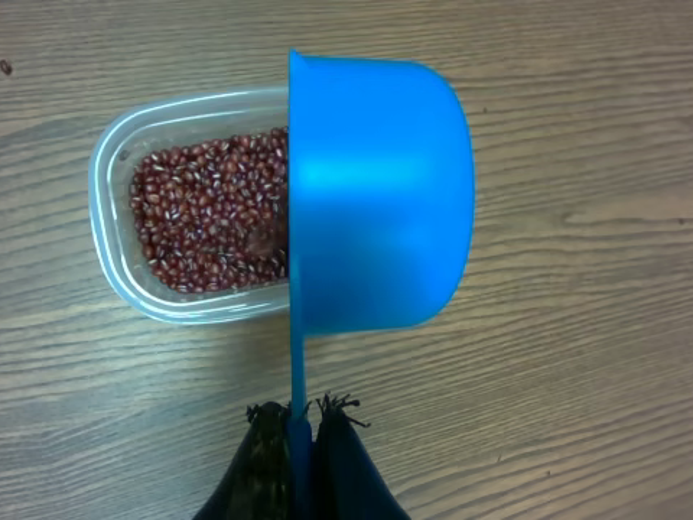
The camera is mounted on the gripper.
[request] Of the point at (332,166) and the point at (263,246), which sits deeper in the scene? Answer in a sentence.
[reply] It's the point at (263,246).
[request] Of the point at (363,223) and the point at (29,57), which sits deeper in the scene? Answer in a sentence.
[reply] It's the point at (29,57).
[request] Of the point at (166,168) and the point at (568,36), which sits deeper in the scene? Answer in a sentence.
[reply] It's the point at (568,36).
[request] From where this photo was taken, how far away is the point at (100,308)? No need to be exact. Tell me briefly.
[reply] Depth: 29 centimetres.
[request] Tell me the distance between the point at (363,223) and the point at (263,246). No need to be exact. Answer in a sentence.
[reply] They're about 20 centimetres apart.
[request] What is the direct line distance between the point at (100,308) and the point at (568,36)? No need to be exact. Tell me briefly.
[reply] Looks like 42 centimetres.
